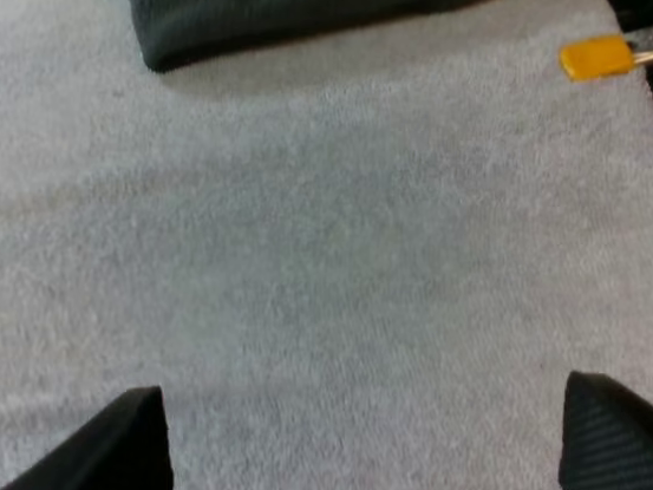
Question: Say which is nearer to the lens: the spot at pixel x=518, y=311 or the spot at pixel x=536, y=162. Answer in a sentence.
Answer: Checking the spot at pixel x=518, y=311 against the spot at pixel x=536, y=162, the one with less depth is the spot at pixel x=518, y=311.

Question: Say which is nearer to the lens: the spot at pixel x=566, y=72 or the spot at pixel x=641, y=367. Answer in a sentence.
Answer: Checking the spot at pixel x=566, y=72 against the spot at pixel x=641, y=367, the one with less depth is the spot at pixel x=641, y=367.

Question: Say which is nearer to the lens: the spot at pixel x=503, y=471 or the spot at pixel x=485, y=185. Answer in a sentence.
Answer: Checking the spot at pixel x=503, y=471 against the spot at pixel x=485, y=185, the one with less depth is the spot at pixel x=503, y=471.

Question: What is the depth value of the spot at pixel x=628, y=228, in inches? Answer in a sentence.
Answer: Looking through the camera, the spot at pixel x=628, y=228 is about 12.7 inches away.

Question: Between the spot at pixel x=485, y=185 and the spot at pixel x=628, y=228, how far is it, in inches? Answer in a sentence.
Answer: The vector from the spot at pixel x=628, y=228 to the spot at pixel x=485, y=185 has a length of 2.7 inches.

